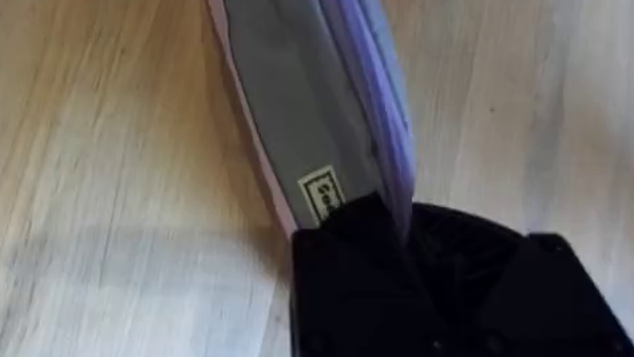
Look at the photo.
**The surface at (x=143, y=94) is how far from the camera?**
27.5 cm

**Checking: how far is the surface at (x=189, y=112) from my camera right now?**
27.9 cm

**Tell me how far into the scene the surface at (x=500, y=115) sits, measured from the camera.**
32.6 cm

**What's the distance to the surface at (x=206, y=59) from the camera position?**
28.8 cm

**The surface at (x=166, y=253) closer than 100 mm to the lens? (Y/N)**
N

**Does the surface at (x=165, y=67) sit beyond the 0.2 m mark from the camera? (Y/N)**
Y

